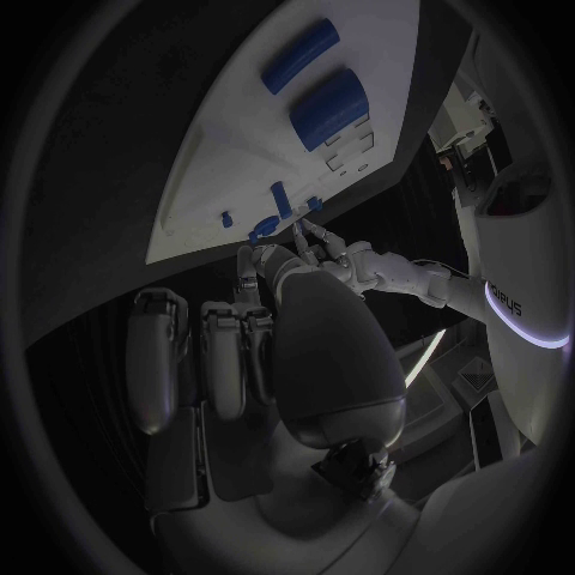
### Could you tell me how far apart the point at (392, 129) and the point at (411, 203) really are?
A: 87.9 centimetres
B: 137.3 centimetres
B

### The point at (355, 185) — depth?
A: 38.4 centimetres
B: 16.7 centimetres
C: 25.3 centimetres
A

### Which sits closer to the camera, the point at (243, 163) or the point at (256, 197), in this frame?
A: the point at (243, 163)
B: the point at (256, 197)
A

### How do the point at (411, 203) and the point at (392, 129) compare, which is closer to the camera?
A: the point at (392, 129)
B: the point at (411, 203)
A

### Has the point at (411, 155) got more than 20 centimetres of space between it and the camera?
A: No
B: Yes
B

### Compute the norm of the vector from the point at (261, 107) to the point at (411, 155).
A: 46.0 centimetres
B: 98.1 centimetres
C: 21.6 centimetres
A

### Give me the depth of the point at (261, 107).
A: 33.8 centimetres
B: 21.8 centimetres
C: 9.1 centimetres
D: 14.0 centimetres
C

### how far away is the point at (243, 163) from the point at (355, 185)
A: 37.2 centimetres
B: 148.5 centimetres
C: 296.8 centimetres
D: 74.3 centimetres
A

